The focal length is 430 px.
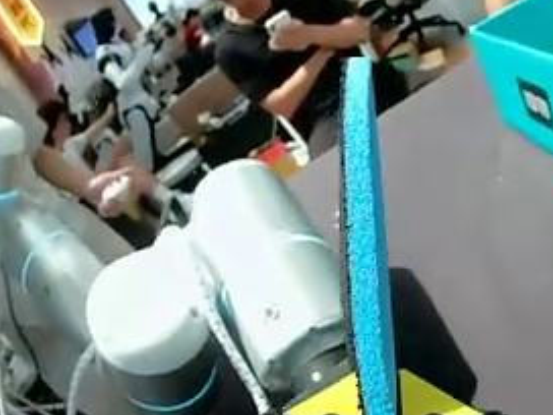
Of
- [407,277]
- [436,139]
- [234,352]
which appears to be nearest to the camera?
[234,352]

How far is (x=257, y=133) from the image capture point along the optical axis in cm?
230.7

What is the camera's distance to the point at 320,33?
124.2cm

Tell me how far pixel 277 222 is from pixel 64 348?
2.315ft

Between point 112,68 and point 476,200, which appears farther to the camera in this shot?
point 112,68

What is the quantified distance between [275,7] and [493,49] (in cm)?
108.4

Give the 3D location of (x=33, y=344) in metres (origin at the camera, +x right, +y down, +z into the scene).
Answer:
(-0.532, 0.274, 0.770)

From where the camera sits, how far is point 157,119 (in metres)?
3.162

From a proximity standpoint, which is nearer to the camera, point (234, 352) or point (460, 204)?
point (234, 352)

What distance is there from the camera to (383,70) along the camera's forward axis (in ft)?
4.520

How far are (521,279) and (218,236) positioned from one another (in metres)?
0.271

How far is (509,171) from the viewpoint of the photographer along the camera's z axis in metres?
0.441

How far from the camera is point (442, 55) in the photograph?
2.096 meters

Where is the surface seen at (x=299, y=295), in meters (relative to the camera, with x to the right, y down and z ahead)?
(0.015, 0.059, 0.284)

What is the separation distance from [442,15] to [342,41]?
7.098 ft

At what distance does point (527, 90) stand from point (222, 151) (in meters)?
2.180

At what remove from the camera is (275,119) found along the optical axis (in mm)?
2244

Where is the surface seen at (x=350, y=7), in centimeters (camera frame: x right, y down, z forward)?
(23.3, -71.6, 139.5)

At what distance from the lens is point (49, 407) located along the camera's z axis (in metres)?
1.622

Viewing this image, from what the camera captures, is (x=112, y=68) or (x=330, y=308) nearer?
(x=330, y=308)

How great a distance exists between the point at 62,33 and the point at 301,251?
5878mm

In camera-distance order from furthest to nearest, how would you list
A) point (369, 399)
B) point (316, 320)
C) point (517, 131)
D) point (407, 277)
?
point (517, 131) > point (407, 277) > point (316, 320) > point (369, 399)

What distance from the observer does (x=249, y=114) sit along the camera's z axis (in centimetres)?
227.5
